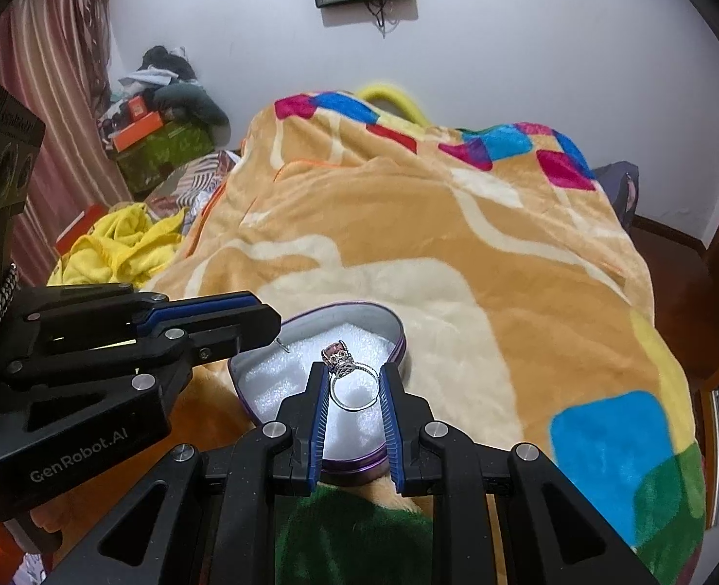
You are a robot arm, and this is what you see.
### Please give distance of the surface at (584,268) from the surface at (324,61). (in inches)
54.8

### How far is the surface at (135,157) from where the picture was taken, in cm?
114.7

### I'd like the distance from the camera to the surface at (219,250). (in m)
0.266

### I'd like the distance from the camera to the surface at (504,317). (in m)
0.188

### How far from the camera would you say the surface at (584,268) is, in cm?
21.2

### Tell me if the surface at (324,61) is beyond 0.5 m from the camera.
yes

